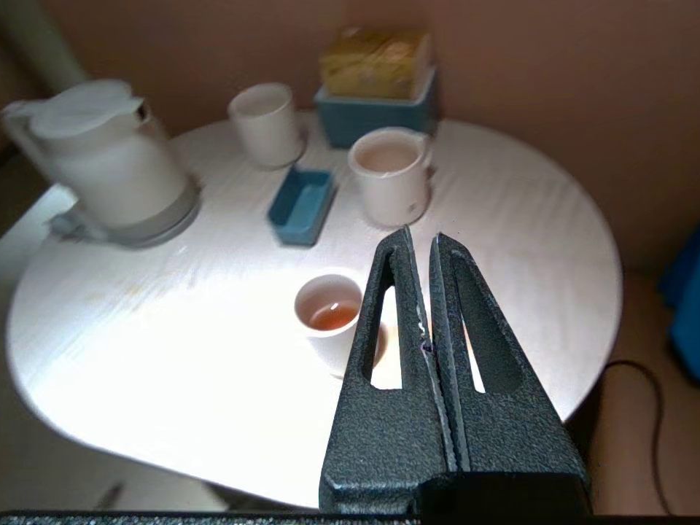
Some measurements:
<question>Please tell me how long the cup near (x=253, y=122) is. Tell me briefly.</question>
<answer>Tip to tip, the cup near (x=253, y=122) measures about 13.0 cm.</answer>
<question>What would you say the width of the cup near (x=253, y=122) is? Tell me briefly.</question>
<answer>In reality, the cup near (x=253, y=122) is 8.8 cm wide.</answer>
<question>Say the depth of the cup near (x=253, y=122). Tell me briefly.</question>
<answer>The range from the camera to the cup near (x=253, y=122) is 67.4 cm.</answer>
